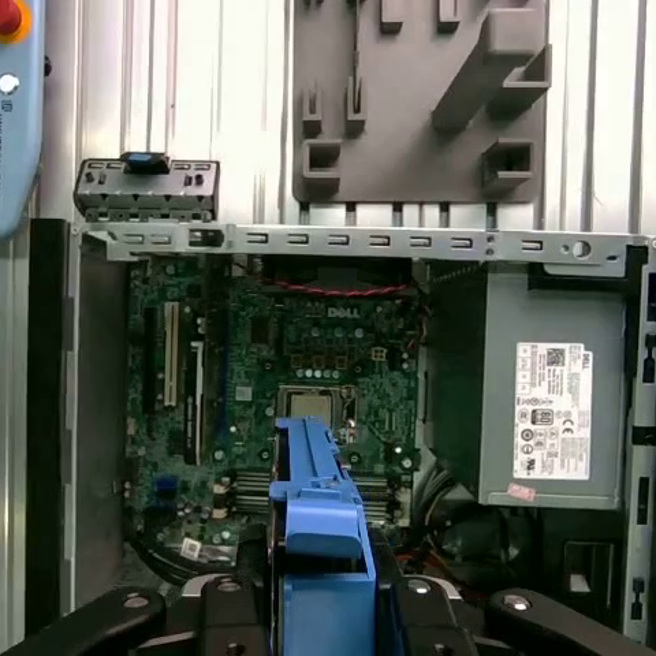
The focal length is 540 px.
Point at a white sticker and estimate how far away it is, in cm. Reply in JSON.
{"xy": [555, 372], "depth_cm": 30.3}
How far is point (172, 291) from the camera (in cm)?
45.3
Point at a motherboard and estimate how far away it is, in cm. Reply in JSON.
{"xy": [242, 342], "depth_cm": 45.2}
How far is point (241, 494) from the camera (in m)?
0.449
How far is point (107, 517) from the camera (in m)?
0.409
